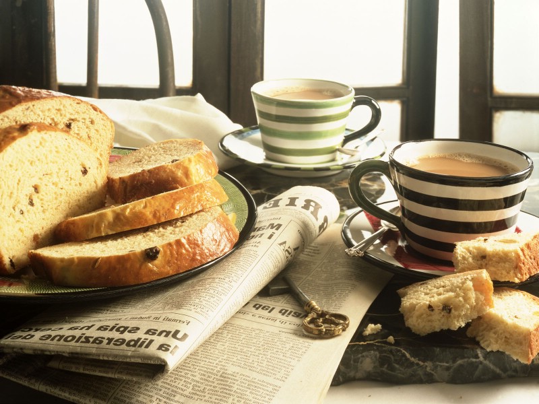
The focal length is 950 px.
Let me know the length of the bread chunk located at 139,252. Tell me briefly.
I make the bread chunk located at 139,252 about 13.6 centimeters.
How long does the black and white striped cup located at 448,194 measure from end to end? Tell me briefly.
Around 11.7 centimeters long.
What depth does the camera see the white cloth napkin located at 168,122 at? Tell me briefly.
Approximately 97.2 centimeters.
